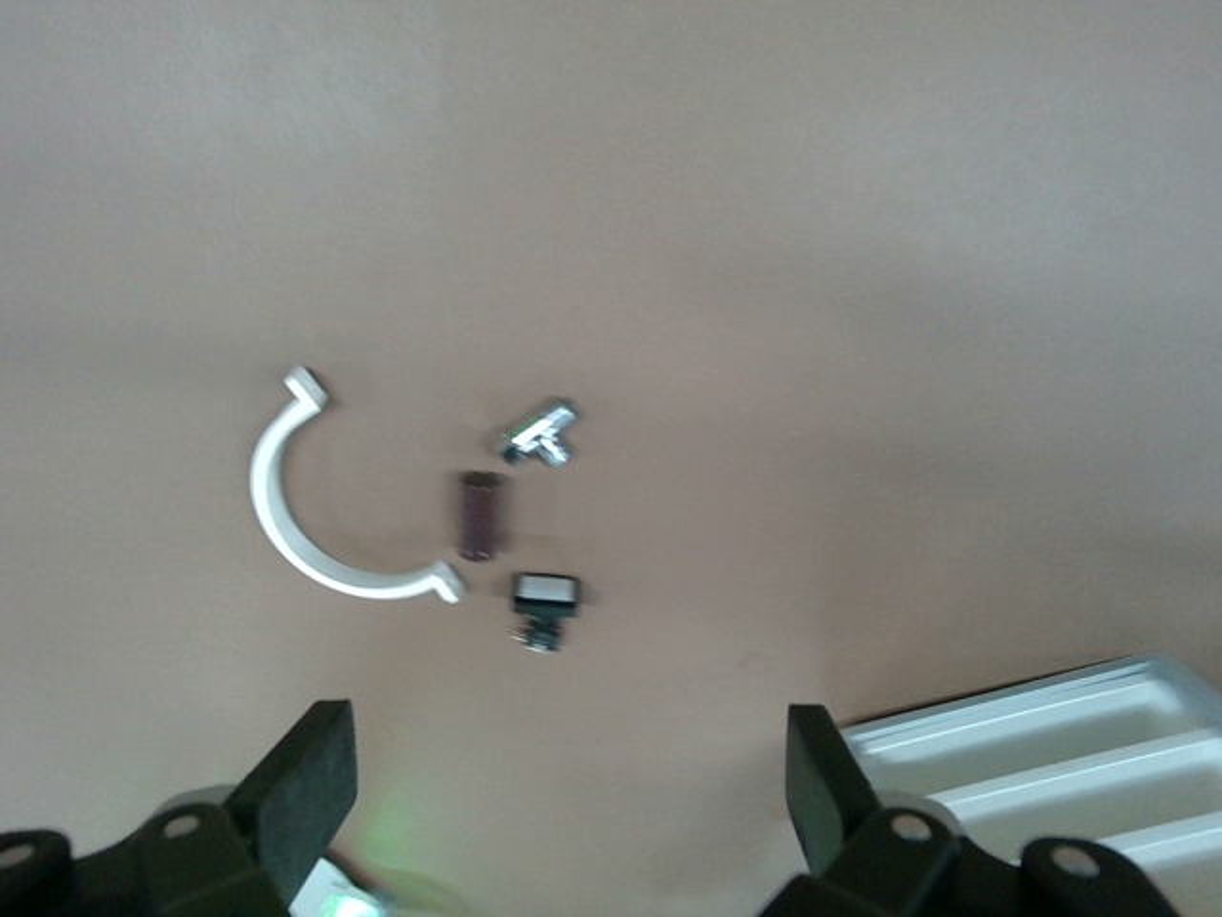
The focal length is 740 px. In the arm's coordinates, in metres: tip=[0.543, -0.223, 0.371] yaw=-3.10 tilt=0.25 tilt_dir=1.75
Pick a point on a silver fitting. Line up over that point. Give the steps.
Silver fitting: at (537, 434)
Going straight down, the gripper lands at: (580, 376)
Gap right in the picture ≈ -0.032 m
Gap up in the picture ≈ -0.037 m
Picture right, in the arm's axes = (cos(yaw), sin(yaw)) = (cos(-3.10), sin(-3.10)) = (-0.999, -0.042)
Picture up, in the arm's axes = (-sin(yaw), cos(yaw)) = (0.042, -0.999)
Move = gap right × picture right + gap up × picture up = -0.032 × (-0.999, -0.042) + (-0.037) × (0.042, -0.999) = (0.030, 0.038) m
Target = tip + move = (0.543, -0.223) + (0.030, 0.038) = (0.573, -0.185) m
Length of the move = √(0.030² + 0.038²) = 0.048 m
Lined up before moving (within 0.02 m)? 0.048 ≥ 0.02, so no
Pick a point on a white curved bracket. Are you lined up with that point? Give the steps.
White curved bracket: at (281, 530)
Going straight down, the gripper lands at: (580, 376)
Gap right in the picture ≈ -0.223 m
Gap up in the picture ≈ -0.104 m
Picture right, in the arm's axes = (cos(yaw), sin(yaw)) = (cos(-3.10), sin(-3.10)) = (-0.999, -0.042)
Picture up, in the arm's axes = (-sin(yaw), cos(yaw)) = (0.042, -0.999)
Move = gap right × picture right + gap up × picture up = -0.223 × (-0.999, -0.042) + (-0.104) × (0.042, -0.999) = (0.218, 0.113) m
Target = tip + move = (0.543, -0.223) + (0.218, 0.113) = (0.761, -0.110) m
Length of the move = √(0.218² + 0.113²) = 0.246 m
Lined up (within 0.02 m)? 0.246 ≥ 0.02, so no
